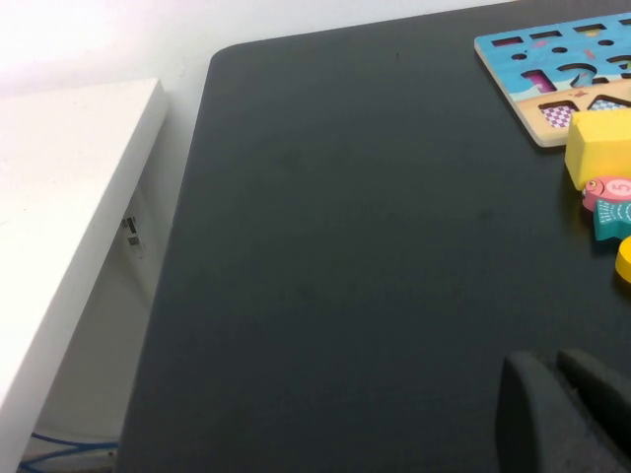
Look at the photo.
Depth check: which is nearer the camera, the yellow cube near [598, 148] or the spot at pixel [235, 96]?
It's the yellow cube near [598, 148].

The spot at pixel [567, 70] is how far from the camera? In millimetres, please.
About 481 mm from the camera.

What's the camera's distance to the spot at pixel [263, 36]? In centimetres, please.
Approximately 63.5 cm.

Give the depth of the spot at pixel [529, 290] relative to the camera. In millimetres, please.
314 mm, roughly.

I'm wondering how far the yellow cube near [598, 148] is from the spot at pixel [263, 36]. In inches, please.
Looks like 15.4 in.

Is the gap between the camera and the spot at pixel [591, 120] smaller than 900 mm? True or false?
True.

